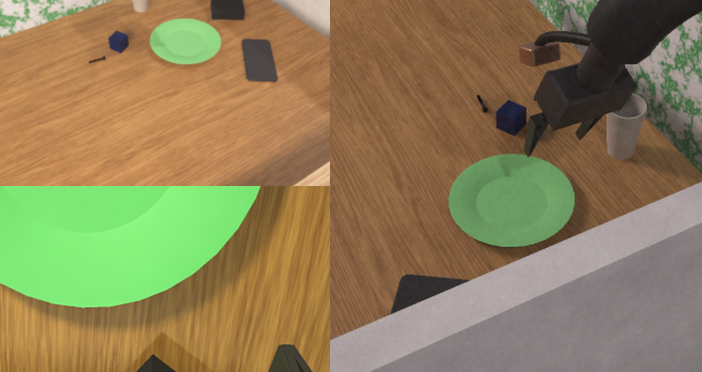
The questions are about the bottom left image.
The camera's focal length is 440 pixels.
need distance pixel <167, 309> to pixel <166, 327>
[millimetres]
12 millimetres
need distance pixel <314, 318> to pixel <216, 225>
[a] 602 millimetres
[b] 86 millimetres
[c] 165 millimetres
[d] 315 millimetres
b
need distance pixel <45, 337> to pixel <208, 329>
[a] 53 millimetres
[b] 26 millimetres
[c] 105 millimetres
c
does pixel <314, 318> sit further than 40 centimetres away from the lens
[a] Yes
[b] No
b
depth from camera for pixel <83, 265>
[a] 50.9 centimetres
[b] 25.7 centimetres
b
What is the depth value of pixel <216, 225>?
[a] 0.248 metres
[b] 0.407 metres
a
